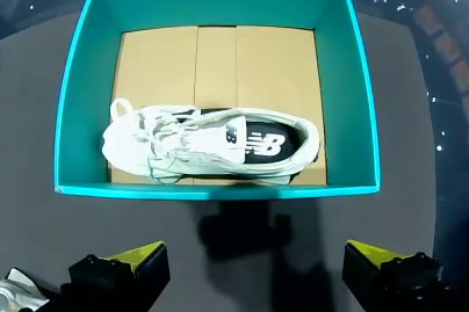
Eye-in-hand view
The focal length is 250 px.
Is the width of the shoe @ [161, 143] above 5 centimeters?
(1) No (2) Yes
2
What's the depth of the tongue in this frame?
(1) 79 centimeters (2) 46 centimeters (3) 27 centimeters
3
